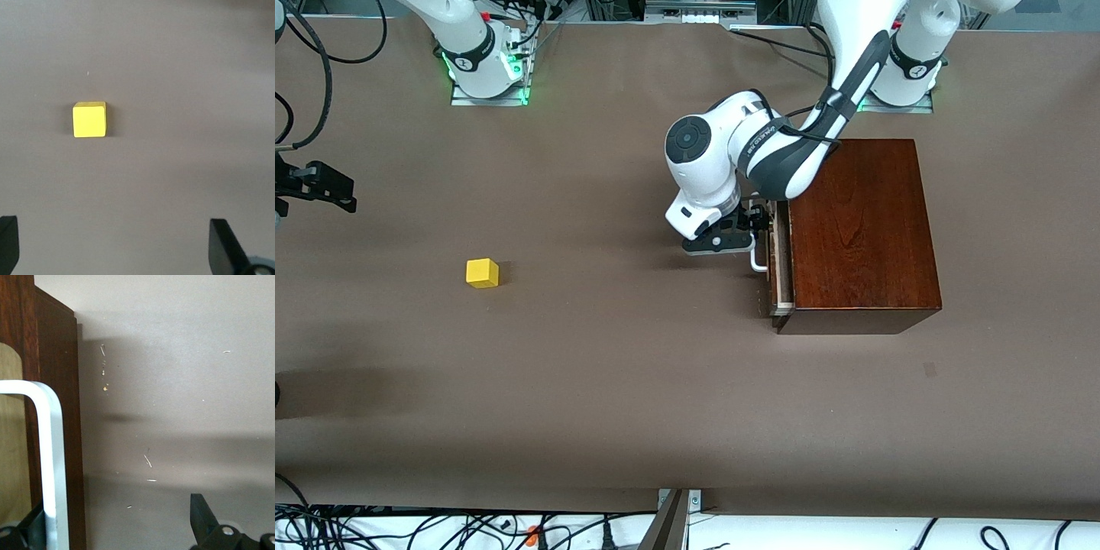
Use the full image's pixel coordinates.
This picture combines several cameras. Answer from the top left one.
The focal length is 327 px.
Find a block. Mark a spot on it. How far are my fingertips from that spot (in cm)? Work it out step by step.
Where the fingertips would meet: pixel (116, 226), depth ≈ 16.4 cm
Block: pixel (90, 118), depth ≈ 51.4 cm
Ahead = object depth - fingertip depth = 51.4 - 16.4 = 35.0 cm
Right of the fingertips ≈ -6.5 cm
Down from the fingertips ≈ -4.3 cm
Straight-line distance = sqrt(ahead^2 + right^2 + down^2) = sqrt(35.0^2 + (-6.5)^2 + (-4.3)^2) = 35.9 cm
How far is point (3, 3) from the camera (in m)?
0.528
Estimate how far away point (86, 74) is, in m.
0.552
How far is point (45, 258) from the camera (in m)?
0.616
